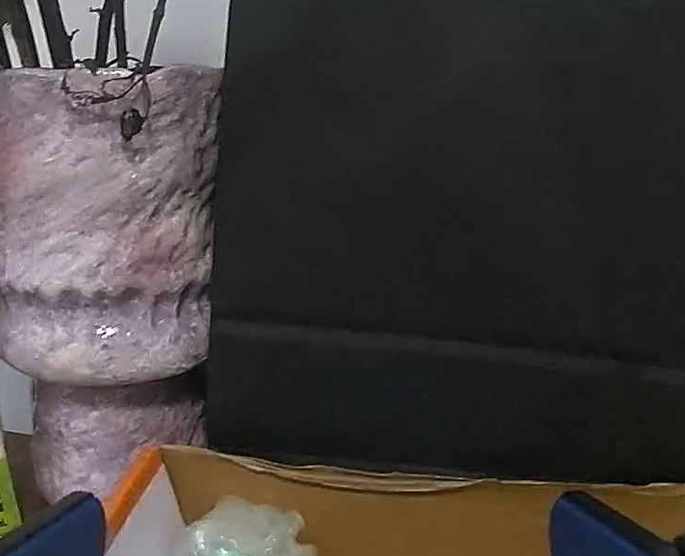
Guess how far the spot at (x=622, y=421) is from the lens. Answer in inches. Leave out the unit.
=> 11.6
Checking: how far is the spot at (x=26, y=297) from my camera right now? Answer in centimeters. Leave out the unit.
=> 30.2
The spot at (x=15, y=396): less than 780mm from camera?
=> Yes
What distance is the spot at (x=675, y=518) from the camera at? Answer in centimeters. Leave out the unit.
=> 29.2
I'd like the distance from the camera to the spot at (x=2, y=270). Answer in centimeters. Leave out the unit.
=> 30.2
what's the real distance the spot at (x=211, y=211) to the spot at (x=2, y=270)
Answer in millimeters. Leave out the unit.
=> 105
